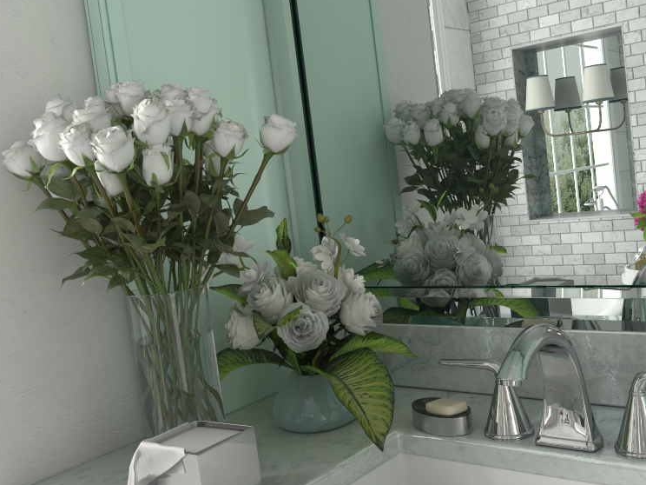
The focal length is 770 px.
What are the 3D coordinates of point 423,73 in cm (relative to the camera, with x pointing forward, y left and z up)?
(148, -19, 33)

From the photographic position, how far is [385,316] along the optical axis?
1612 mm

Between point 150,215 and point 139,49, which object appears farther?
point 139,49

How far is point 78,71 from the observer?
4.65 ft

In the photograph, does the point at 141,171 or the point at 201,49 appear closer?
the point at 141,171

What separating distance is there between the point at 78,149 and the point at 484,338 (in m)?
0.82

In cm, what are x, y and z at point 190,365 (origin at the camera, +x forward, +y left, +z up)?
(122, 21, -19)

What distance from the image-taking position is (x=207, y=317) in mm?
1258

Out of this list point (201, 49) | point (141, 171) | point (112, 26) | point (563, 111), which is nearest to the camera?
point (141, 171)

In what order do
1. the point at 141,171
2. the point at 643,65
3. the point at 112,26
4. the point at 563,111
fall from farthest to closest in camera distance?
the point at 112,26 > the point at 563,111 > the point at 643,65 > the point at 141,171

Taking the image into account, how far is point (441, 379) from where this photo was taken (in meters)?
1.54

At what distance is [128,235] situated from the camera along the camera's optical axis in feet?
3.69

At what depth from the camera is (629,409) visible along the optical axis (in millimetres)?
1117

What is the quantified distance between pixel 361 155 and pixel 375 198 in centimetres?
10

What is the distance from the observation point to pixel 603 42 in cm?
126

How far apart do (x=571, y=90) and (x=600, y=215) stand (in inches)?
8.6

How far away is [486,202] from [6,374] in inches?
35.2

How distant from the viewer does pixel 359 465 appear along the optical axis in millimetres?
1262

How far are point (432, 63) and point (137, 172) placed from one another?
0.63 metres

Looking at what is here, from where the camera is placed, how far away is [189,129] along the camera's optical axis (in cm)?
116

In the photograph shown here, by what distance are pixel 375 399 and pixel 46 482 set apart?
577 mm

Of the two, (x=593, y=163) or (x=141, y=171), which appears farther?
(x=593, y=163)

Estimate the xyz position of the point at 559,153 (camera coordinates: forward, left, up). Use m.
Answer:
(1.33, -0.41, 0.16)
